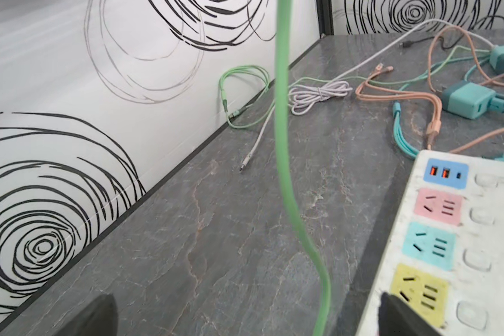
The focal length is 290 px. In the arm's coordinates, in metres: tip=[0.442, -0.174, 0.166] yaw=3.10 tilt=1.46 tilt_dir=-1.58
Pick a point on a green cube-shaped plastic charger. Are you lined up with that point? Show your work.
Green cube-shaped plastic charger: pixel (467, 97)
Going straight down, the gripper lands: below the picture
Offset right in the picture ≈ 0.257 m
Offset up in the picture ≈ 0.284 m
Picture right, in the arm's axes = (cos(yaw), sin(yaw)) = (cos(3.10), sin(3.10)) = (-0.999, 0.042)
Picture up, in the arm's axes = (-sin(yaw), cos(yaw)) = (-0.042, -0.999)
Move = offset right × picture right + offset up × picture up = 0.257 × (-0.999, 0.042) + 0.284 × (-0.042, -0.999) = (-0.269, -0.273) m
Goal = tip + move = (0.442, -0.174) + (-0.269, -0.273) = (0.173, -0.447) m
Length of the move = √((-0.269)² + (-0.273)²) = 0.383 m
Lined up (within 0.02 m)? 0.383 ≥ 0.02, so no
